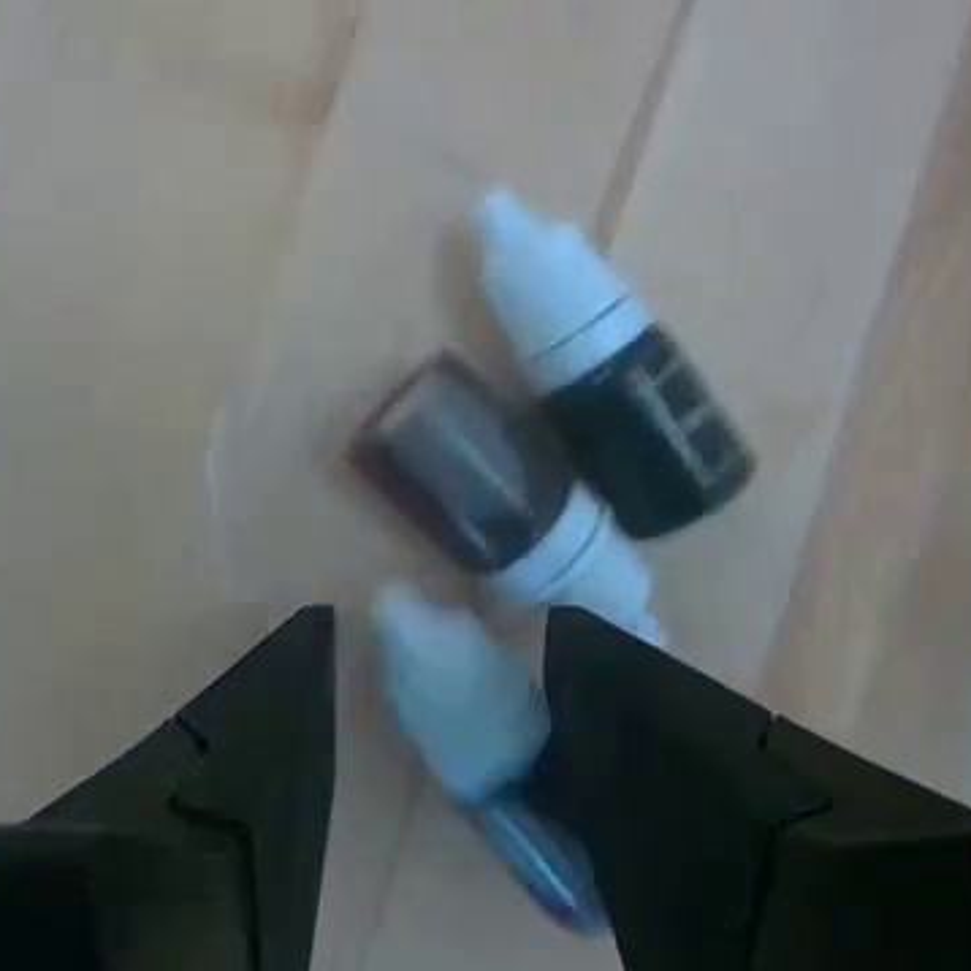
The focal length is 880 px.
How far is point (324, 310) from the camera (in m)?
0.121
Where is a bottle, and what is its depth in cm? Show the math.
Location: (660, 454)
Endpoints: (487, 196), (701, 516)
Apparent size = sqrt((701 - 487)^2 + (516 - 196)^2) = 385 px
Physical size: about 5.0 cm
Depth = focal length * physical size / apparent size = 880 * 5.0 / 385 = 11.4 cm
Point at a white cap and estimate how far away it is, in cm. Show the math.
Location: (568, 310)
Endpoints: (488, 194), (599, 361)
Apparent size = sqrt((599 - 488)^2 + (361 - 194)^2) = 201 px
Physical size: about 2.7 cm
Depth = focal length * physical size / apparent size = 880 * 2.7 / 201 = 11.8 cm
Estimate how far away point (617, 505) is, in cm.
11.5
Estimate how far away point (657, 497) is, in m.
0.113
